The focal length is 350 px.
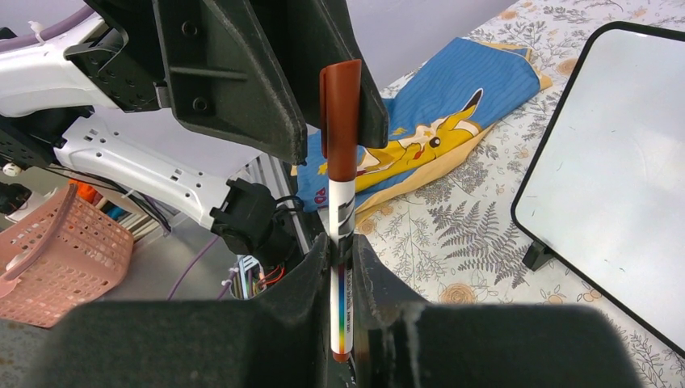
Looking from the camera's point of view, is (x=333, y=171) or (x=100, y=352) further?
(x=333, y=171)

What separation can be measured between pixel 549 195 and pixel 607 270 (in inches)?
3.31

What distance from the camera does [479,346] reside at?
31 millimetres

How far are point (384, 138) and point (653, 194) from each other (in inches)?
10.80

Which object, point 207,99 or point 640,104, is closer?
point 207,99

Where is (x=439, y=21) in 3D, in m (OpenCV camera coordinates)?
(0.200, -0.376, 0.739)

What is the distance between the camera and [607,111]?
0.957 ft

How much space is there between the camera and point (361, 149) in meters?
0.610

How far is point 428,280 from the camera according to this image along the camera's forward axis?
431 millimetres

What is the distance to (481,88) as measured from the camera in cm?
56.5

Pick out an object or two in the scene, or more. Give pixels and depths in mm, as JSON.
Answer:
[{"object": "pink basket", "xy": [57, 259], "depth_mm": 624}, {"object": "marker", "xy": [339, 162], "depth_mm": 124}]

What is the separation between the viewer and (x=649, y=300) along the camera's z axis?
0.284 metres

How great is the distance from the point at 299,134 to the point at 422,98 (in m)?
0.570

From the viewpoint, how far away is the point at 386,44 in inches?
28.39

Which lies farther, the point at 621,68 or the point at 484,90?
the point at 484,90

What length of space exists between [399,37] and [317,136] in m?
0.271

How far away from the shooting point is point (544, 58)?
1.877 feet

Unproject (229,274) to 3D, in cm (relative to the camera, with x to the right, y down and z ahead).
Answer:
(-19.9, 13.1, 59.8)
